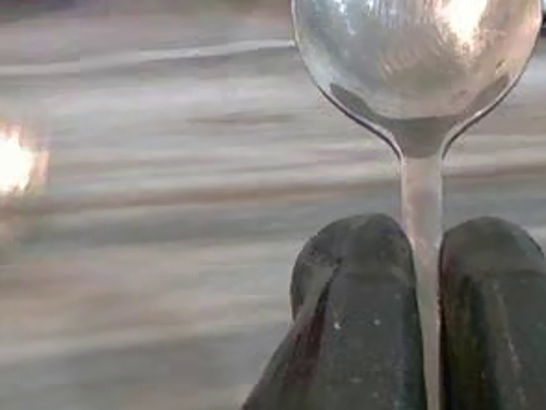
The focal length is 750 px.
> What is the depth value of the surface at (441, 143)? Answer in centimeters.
12.0 cm
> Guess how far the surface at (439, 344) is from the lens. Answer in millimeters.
80 mm
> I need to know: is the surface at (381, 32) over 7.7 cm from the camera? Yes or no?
yes
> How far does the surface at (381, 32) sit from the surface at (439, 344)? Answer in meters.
0.059 m
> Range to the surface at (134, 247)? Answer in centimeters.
21.5 cm
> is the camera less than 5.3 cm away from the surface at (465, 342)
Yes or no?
no
